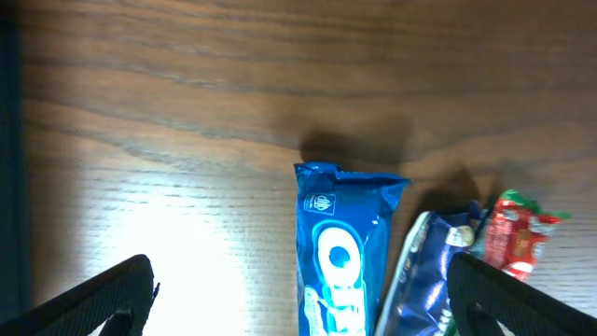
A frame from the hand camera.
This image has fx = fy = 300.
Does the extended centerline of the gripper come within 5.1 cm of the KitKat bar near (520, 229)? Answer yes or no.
No.
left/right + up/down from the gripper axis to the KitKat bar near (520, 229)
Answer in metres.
0.120 m to the right, then 0.025 m down.
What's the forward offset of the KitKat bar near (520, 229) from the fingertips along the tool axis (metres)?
0.060 m.
